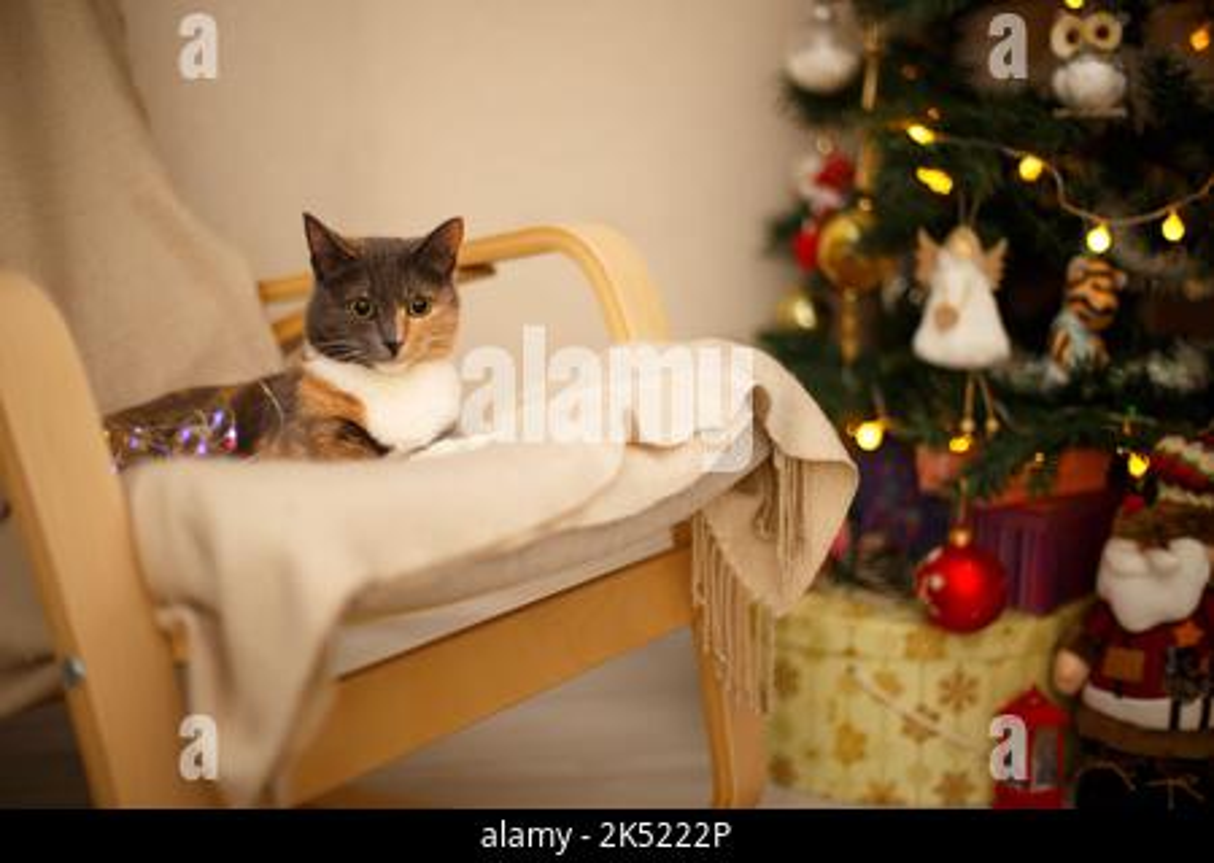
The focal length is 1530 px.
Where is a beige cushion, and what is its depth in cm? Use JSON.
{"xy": [540, 573], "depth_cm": 128.4}
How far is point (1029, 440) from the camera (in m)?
1.740
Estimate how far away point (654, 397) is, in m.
1.359
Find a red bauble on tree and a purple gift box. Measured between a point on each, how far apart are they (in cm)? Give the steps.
Red bauble on tree: pixel (961, 583), depth ≈ 172.6 cm
Purple gift box: pixel (1048, 546), depth ≈ 181.9 cm
Offset in the image plane ≈ 12.9 cm
Depth offset = 181.9 − 172.6 = 9.3 cm
Straight-line distance = √(offset in the image plane² + depth offset²) = √(12.9² + 9.3²) = 15.9 cm
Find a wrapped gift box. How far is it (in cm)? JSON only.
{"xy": [897, 699], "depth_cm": 178.1}
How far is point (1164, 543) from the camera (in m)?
1.702
